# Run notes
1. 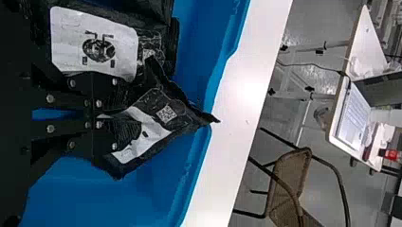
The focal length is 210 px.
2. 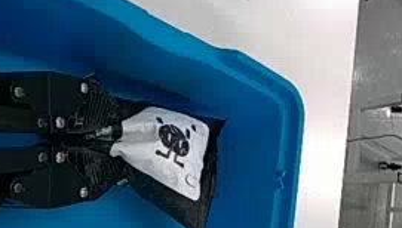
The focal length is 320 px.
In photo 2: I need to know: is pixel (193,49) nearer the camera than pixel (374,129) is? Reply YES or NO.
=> YES.
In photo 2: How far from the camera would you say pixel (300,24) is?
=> About 374 mm.
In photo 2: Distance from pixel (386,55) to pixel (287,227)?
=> About 2335 mm.
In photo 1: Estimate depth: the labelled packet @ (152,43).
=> About 205 mm.
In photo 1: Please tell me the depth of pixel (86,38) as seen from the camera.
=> About 168 mm.
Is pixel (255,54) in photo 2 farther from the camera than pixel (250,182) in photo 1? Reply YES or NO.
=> NO.
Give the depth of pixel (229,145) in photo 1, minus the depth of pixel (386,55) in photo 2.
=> -1796 mm.
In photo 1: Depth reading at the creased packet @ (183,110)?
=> About 182 mm.
